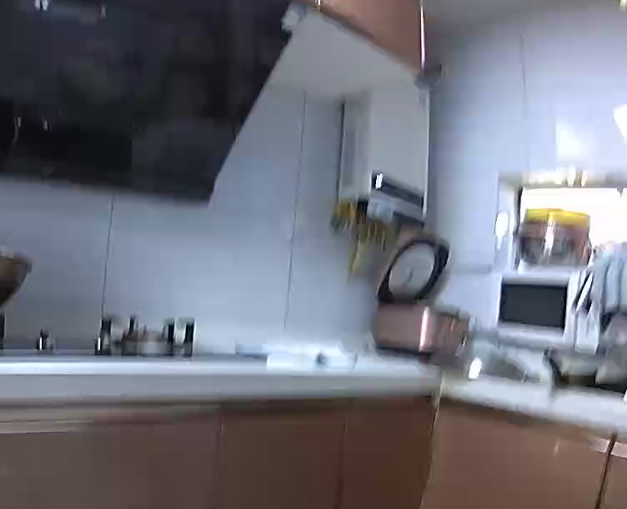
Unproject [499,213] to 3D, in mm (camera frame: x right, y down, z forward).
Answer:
(664, -174, 1782)

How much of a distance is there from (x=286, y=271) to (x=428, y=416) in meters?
0.667

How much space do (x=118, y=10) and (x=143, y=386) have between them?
758mm

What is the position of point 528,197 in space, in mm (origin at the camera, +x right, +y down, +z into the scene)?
(776, -245, 1768)

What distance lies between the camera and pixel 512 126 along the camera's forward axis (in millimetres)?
1791

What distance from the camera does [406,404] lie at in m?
1.106

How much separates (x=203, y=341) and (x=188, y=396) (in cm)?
66.8

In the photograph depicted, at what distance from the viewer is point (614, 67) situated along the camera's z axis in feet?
4.949

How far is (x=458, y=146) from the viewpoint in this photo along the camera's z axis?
76.48 inches

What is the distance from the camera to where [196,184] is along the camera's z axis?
1346 millimetres

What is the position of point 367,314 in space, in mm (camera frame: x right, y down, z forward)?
(195, 214, 1855)

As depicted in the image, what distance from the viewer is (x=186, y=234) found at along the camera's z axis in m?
1.400

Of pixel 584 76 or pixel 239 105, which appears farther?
pixel 584 76

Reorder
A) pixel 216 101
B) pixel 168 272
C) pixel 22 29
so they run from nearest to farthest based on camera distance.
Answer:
pixel 22 29
pixel 216 101
pixel 168 272

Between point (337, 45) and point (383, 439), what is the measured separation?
1.034 meters

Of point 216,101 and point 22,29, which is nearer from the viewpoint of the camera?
point 22,29

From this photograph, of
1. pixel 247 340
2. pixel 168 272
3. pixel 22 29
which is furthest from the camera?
pixel 247 340

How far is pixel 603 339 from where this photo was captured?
1.331 m

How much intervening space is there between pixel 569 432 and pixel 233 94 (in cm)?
107.2

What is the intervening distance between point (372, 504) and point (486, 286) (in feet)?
3.180

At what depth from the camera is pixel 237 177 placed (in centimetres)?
152.6

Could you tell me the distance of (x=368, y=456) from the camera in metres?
1.020

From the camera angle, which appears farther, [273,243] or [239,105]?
[273,243]
